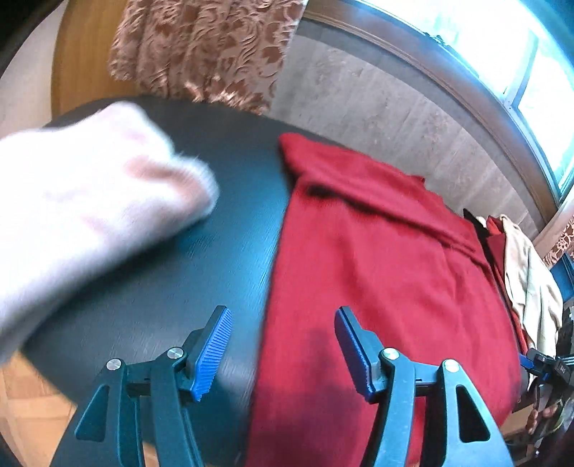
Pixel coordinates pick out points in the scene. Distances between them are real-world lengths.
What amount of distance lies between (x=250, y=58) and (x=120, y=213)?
1.541 ft

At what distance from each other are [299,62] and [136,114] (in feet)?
1.63

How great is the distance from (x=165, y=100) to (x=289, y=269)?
0.51 m

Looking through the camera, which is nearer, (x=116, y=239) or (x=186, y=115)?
(x=116, y=239)

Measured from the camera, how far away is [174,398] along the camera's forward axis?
49 millimetres

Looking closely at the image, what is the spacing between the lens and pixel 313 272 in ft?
0.59

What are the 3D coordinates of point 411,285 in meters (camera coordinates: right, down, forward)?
(0.135, 0.040, 0.201)

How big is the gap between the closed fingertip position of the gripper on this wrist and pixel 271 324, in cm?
2.0

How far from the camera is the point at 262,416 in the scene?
99 millimetres

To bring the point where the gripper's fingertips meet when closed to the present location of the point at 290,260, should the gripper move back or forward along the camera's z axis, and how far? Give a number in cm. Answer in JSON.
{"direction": "forward", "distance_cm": 5.0}

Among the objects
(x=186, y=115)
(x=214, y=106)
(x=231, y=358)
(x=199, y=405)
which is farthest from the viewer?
(x=214, y=106)

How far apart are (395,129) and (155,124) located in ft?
2.03

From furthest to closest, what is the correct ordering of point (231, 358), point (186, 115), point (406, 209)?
point (186, 115) → point (406, 209) → point (231, 358)

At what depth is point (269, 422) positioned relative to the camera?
9.7 centimetres

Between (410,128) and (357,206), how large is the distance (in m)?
0.49

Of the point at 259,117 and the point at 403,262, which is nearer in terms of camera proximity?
the point at 403,262

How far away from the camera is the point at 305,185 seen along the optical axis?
0.24 m

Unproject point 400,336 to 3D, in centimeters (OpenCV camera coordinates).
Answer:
(9.4, 7.1, 14.8)

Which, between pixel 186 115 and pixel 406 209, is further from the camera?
pixel 186 115

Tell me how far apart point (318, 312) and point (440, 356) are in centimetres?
13.5

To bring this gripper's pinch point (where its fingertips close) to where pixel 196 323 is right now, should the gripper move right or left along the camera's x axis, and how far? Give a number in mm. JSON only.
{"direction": "left", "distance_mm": 56}

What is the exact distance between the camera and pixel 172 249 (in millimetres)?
157

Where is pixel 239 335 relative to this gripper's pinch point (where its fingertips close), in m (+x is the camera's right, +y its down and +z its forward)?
(-0.028, 0.023, 0.004)

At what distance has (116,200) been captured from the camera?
0.343 feet

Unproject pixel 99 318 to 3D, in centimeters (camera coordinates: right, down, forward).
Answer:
(-12.1, 4.7, 10.2)

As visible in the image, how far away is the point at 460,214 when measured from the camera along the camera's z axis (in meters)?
0.64

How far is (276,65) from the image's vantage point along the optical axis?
353 millimetres
